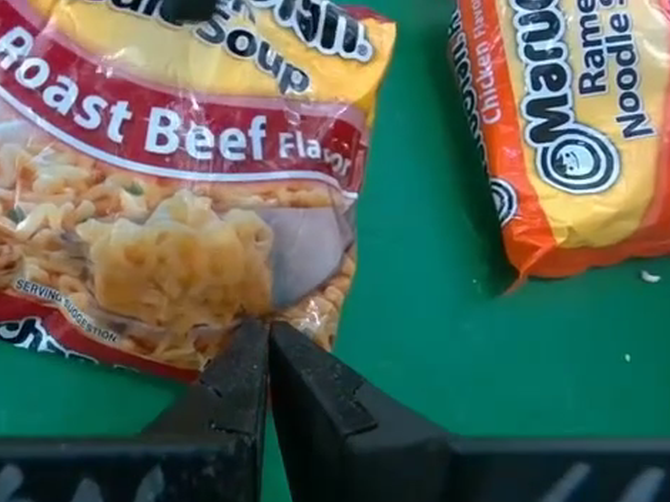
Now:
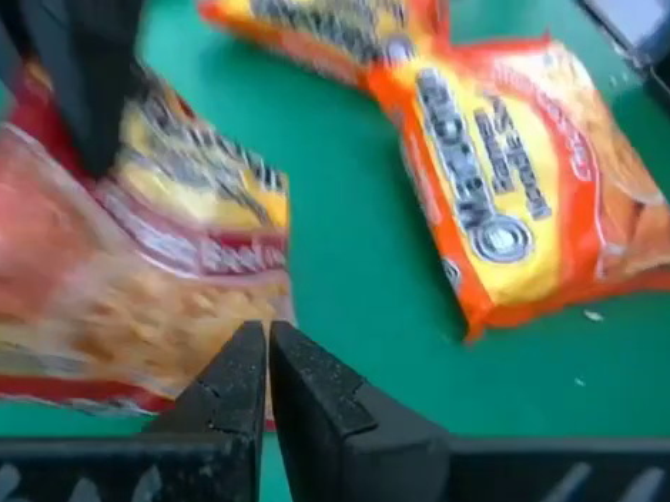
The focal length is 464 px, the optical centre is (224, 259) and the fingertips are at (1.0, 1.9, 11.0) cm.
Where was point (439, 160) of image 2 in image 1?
[513, 32]
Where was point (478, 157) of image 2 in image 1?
[567, 37]
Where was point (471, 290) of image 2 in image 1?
[527, 224]
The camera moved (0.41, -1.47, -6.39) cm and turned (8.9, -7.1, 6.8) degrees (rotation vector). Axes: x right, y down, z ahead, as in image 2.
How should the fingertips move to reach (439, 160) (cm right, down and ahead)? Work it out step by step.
Match in image 1: (513, 32)
Lens distortion: small
With the camera's turn undone = (513, 32) rotated by (-8.9, 7.1, -6.8) degrees = (549, 65)
Parallax in x = 549 - 439 = 110 px
Pixels from centre = 549 - 224 = 325 px
Depth = (focal length · move right - pixels from centre · move ahead) / parallax = (464 · 0.41 - 325 · (-6.39)) / 110 = (190.24 - (-2076.75)) / 110 = 2266.99 / 110 = 20.6 cm
Right of the camera = (x - centre x) · depth / focal length = (439 - 224) · 20.6 / 464 = 9.5 cm
Down from the camera = (y - centre y) · depth / focal length = (160 - 259) · 20.6 / 464 = -4.4 cm
Offset = (right, down, depth) - fingertips = (9.5, -4.4, 20.6) - (1.0, 1.9, 11.0) = (8.5, -6.3, 9.6) cm
If I closed now, would that point be between the fingertips? no
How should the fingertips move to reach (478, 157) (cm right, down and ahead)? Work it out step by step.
Match in image 1: (567, 37)
Lens distortion: small
With the camera's turn undone = (567, 37) rotated by (-8.9, 7.1, -6.8) degrees = (609, 60)
Parallax in x = 609 - 478 = 131 px
Pixels from centre = 609 - 224 = 385 px
Depth = (focal length · move right - pixels from centre · move ahead) / parallax = (464 · 0.41 - 385 · (-6.39)) / 131 = (190.24 - (-2460.15)) / 131 = 2650.39 / 131 = 20.2 cm
Right of the camera ≈ 11.2 cm
Down from the camera ≈ -4.5 cm
Offset = (right, down, depth) - fingertips = (11.2, -4.5, 20.2) - (1.0, 1.9, 11.0) = (10.2, -6.4, 9.2) cm
If I closed now, would that point be between the fingertips? no
